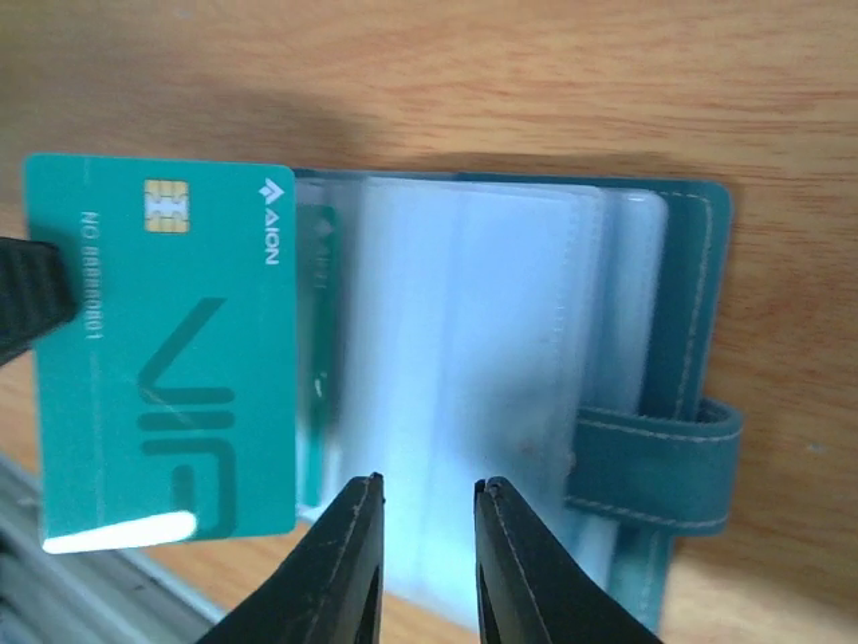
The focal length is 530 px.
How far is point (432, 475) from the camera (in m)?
0.114
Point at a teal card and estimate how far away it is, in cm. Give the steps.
Position in the image: (168, 379)
Edge pixels: (159, 159), (165, 540)
Span in pixels = √((165 - 159)² + (540 - 159)²) = 381 px
Physical span ≈ 8.2 cm
Depth = focal length · physical span / span in pixels = 530 · 8.2 / 381 = 11.4 cm
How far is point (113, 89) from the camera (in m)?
0.192
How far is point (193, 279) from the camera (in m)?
0.112
